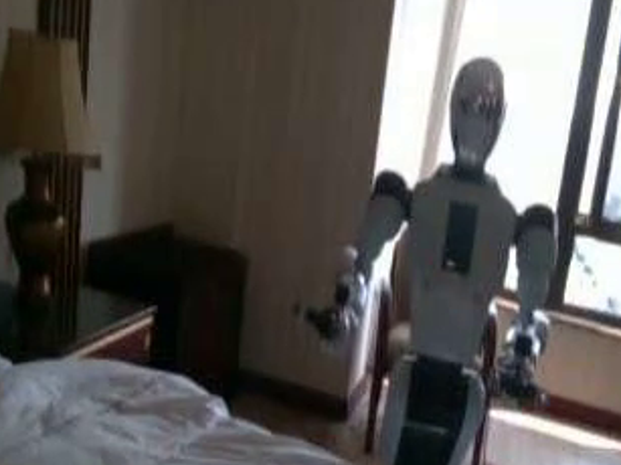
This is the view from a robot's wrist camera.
- What distance separates the point at (x=276, y=267) from the camera? In meters, please.
- 3.69 m from the camera.
- Depth to the point at (x=312, y=195), please. In meters, please.
- I'd estimate 3.63 m.
- I'm wondering how far the point at (x=138, y=237) is from the point at (x=601, y=243). In meters, please.
- ~2.94 m
- Distance to the point at (x=601, y=243) exceeds distance to the point at (x=138, y=237) by how much? In meters, please.
- Just about 0.86 m.
- the point at (x=286, y=162) further than 2 m from cam
Answer yes or no.
- Yes
- Give the 3D distance separating the point at (x=276, y=267) and the point at (x=286, y=162). In meters, please.
- They're about 0.44 m apart.
- Compute the depth of the point at (x=379, y=128) in camera coordinates. In meters, please.
- Looks like 3.53 m.
